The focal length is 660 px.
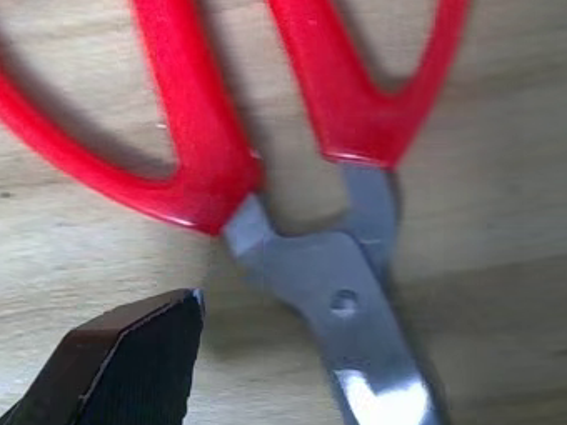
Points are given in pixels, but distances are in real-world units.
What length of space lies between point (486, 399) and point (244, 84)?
2.72 inches

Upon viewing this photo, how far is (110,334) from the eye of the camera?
0.077m

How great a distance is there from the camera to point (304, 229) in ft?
0.376

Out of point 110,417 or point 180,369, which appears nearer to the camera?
point 110,417

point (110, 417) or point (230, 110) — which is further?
point (230, 110)

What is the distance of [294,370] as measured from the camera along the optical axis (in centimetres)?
11.3

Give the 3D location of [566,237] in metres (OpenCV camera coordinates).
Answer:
(0.050, 0.004, 0.112)

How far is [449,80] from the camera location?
116mm

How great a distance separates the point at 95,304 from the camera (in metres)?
0.117

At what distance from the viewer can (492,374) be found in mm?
110

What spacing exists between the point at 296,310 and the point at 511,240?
0.130 ft

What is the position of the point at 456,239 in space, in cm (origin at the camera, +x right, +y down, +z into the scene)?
(3.0, 0.5, 11.3)

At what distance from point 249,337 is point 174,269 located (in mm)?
17

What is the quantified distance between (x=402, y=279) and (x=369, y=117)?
0.093 ft

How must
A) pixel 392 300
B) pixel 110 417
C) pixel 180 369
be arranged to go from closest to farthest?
pixel 110 417
pixel 180 369
pixel 392 300

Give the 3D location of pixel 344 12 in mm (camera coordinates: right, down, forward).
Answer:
(11, -35, 116)

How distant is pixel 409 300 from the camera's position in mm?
112

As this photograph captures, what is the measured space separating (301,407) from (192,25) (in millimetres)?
66

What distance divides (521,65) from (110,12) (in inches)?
2.82

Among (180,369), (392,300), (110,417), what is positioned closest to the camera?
(110,417)

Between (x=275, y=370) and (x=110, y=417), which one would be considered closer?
(x=110, y=417)

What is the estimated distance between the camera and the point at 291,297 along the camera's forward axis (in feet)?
0.364

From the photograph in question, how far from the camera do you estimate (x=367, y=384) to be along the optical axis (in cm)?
10.9
